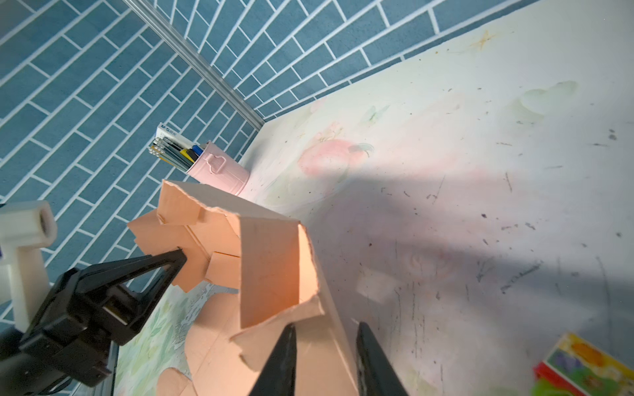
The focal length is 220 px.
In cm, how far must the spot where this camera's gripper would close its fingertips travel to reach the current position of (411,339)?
9.6

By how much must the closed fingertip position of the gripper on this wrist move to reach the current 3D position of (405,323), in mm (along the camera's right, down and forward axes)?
(62, 29, 70)

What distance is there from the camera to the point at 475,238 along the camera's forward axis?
164 millimetres

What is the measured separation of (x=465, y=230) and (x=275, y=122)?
25.52 inches

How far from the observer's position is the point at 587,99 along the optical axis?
0.17 meters

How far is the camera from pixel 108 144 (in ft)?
1.92

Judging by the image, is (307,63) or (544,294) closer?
(544,294)

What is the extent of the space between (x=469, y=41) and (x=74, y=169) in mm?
853

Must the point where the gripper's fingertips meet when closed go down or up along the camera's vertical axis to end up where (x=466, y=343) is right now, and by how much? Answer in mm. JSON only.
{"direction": "down", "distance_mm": 28}

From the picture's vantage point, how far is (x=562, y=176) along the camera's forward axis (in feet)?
0.49

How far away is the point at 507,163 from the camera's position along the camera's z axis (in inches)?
7.00

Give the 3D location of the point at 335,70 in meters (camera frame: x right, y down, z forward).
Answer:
(0.028, -0.275, 0.478)

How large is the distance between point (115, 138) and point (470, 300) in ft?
2.69

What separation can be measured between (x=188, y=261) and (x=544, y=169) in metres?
0.33

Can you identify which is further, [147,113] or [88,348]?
[147,113]

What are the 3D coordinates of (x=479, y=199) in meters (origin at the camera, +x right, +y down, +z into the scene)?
(0.124, -0.006, 0.176)

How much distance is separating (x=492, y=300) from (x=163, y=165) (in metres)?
0.80

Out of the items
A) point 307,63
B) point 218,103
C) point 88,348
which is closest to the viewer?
point 88,348

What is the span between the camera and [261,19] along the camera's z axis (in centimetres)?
46.4

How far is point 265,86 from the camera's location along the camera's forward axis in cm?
64.6

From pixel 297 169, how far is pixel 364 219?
213mm

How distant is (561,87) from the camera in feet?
0.60

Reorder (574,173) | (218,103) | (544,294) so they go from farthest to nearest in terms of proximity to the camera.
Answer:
(218,103) → (574,173) → (544,294)

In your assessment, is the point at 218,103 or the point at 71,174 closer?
the point at 71,174

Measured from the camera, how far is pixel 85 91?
1.815ft

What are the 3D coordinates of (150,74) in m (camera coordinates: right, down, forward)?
(-0.484, -0.349, 0.628)

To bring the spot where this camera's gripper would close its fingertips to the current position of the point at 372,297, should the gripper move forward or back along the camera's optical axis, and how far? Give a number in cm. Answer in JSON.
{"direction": "forward", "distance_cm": 9.7}
